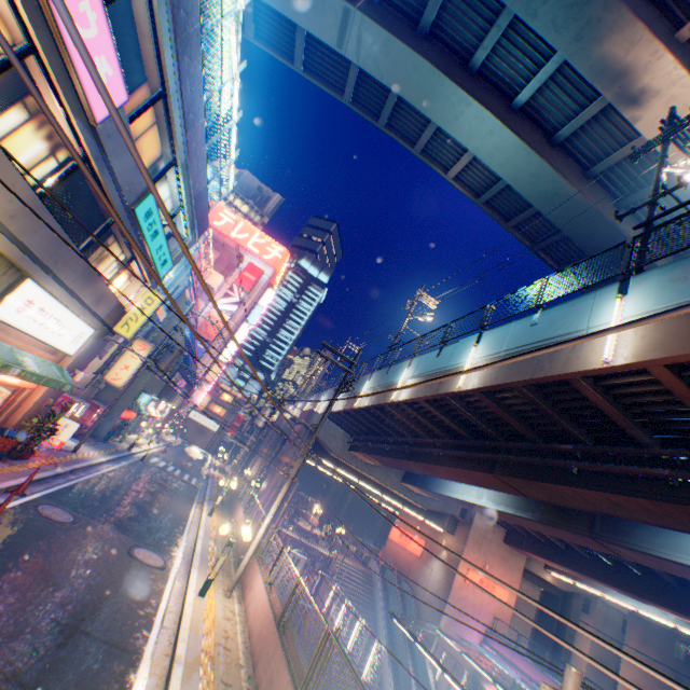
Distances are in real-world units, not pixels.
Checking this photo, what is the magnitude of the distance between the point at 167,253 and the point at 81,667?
13931 millimetres

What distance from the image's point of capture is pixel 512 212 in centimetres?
2283

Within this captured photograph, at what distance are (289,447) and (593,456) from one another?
21646 mm

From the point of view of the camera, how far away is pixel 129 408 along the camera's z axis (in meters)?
25.7

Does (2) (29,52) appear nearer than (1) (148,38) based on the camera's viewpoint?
Yes

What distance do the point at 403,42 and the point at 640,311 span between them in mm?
16604

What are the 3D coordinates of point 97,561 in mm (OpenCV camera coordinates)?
(-6948, 6070, 9688)

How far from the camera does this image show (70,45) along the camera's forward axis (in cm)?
637

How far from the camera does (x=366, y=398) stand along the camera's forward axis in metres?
20.5

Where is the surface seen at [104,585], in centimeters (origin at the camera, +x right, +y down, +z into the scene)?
(-612, 612, 877)

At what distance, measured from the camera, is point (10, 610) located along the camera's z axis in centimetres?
649

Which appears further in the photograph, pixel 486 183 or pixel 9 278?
pixel 486 183

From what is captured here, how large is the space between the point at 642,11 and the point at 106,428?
35.2 metres

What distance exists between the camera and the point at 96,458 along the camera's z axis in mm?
18750

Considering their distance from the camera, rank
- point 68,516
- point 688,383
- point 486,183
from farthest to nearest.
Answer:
point 486,183
point 68,516
point 688,383

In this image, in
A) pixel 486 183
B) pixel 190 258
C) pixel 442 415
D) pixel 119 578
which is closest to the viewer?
pixel 190 258

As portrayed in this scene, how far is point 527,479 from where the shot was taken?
467 inches

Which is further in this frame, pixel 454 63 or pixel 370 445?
pixel 370 445

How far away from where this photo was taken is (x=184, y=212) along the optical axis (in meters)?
15.1

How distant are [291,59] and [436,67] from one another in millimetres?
10024

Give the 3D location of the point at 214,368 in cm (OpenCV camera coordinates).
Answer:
(-1881, 333, 4953)

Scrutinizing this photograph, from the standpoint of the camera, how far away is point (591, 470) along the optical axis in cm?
1010

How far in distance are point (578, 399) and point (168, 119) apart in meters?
14.5
